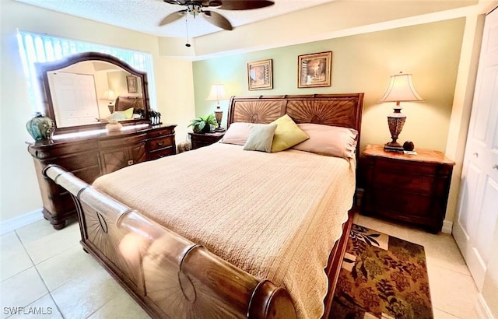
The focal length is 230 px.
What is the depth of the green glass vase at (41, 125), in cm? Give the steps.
Edges: (39, 112), (39, 142)
Actual span ≈ 32.1 cm
Apparent span = 142 − 112 = 30 px
Distance from the camera = focal length × actual span ÷ apparent span = 230 × 32.1 ÷ 30 = 246.1 cm
